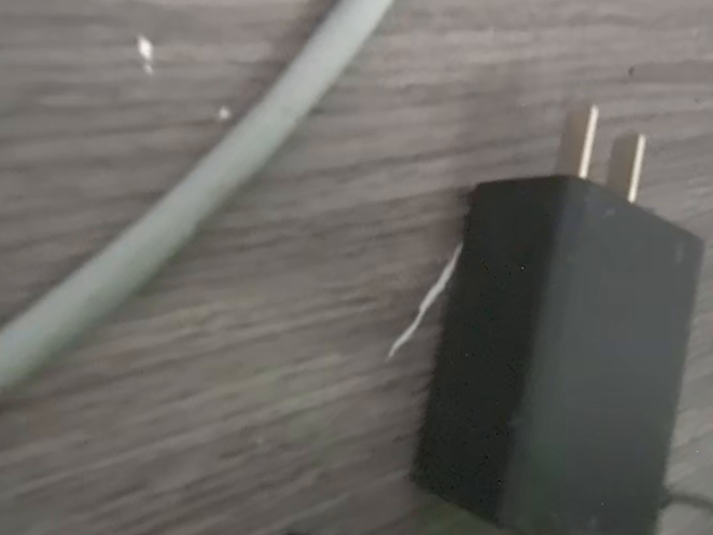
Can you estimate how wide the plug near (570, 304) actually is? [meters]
I'd estimate 0.041m.
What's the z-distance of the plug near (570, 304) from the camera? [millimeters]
Roughly 109mm.
